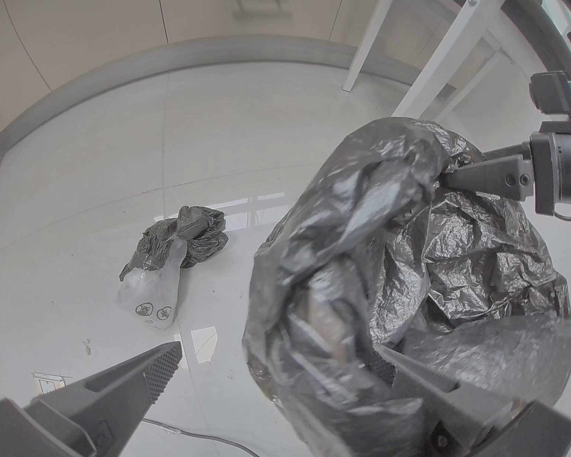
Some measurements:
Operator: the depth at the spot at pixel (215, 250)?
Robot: ~26.4 centimetres
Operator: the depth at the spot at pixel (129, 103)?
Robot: ~38.4 centimetres
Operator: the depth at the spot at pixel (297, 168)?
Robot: ~38.5 centimetres
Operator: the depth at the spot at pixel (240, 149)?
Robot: ~37.7 centimetres
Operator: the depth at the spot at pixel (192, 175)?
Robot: ~33.7 centimetres
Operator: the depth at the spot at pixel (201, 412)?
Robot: ~19.6 centimetres
